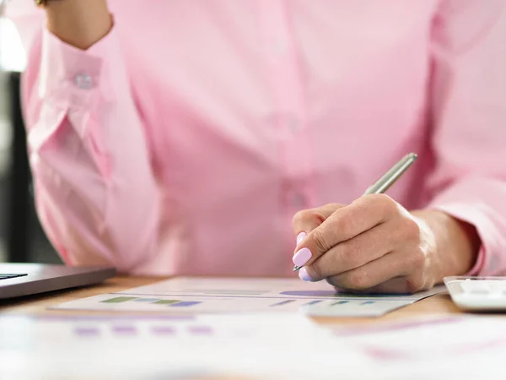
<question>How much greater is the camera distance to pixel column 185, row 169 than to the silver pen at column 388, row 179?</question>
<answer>0.243 m farther.</answer>
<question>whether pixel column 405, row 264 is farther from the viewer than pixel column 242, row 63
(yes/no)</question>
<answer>no</answer>
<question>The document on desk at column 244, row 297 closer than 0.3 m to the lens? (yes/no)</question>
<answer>no</answer>
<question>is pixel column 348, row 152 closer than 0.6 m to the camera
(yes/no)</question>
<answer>no</answer>
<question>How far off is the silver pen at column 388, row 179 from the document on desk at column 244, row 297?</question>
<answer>Estimated: 0.168 m.</answer>
